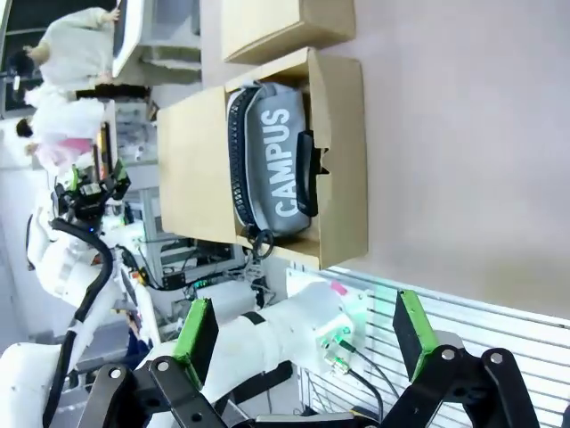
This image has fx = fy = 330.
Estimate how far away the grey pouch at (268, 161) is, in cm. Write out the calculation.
True span ≈ 18.7 cm
Edges: (264, 83), (272, 232)
Apparent span = √((272 − 264)² + (232 − 83)²) = 149 px
Distance from the camera = focal length × true span ÷ apparent span = 330 × 18.7 ÷ 149 = 41.4 cm
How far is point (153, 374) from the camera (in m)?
0.094
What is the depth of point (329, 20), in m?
0.331
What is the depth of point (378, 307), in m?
0.558
